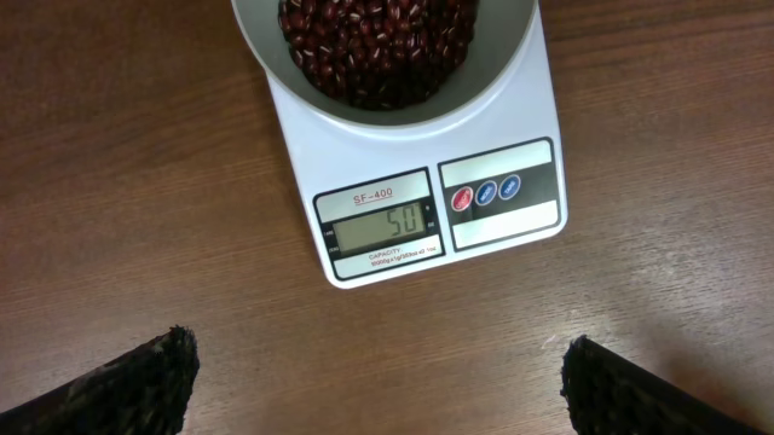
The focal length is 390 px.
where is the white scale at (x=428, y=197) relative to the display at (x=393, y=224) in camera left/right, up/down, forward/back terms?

Right 2.0 centimeters, up 1.5 centimeters, back 0.2 centimeters

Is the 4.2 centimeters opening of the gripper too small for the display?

No

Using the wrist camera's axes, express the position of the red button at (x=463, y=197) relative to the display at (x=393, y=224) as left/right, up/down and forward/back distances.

Right 4.1 centimeters, up 1.6 centimeters, back 0.1 centimeters

